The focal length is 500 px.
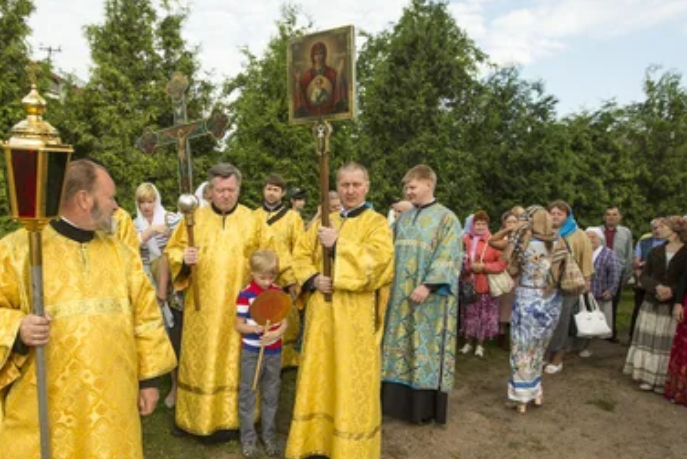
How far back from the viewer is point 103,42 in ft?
35.4

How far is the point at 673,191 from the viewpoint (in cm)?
1381

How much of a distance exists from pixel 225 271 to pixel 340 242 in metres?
1.22

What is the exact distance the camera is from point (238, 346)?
14.7 feet

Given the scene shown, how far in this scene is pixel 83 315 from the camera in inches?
86.8

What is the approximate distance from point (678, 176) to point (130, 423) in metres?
14.7

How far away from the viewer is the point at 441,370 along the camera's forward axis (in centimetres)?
506

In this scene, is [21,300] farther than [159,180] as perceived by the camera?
No

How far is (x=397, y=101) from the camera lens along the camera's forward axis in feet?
37.0

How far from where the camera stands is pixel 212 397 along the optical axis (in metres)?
4.35

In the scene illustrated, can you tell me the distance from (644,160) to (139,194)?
1301 centimetres

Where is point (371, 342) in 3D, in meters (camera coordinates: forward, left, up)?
(3.87, -0.20, -0.87)

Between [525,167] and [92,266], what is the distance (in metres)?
11.0

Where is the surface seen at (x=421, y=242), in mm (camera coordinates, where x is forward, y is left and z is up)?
(4880, -697, -133)

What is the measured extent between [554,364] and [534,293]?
7.34 ft

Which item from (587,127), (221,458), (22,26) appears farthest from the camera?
(587,127)

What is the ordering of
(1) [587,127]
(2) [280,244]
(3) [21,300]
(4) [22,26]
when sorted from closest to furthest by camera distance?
(3) [21,300] → (2) [280,244] → (4) [22,26] → (1) [587,127]

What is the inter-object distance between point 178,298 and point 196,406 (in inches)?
54.6

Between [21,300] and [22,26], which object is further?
[22,26]

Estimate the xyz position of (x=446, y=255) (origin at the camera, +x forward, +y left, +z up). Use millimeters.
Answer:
(4689, -894, -243)

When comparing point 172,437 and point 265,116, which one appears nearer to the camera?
point 172,437

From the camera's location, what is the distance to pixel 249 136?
11.1m

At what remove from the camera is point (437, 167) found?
11114 mm
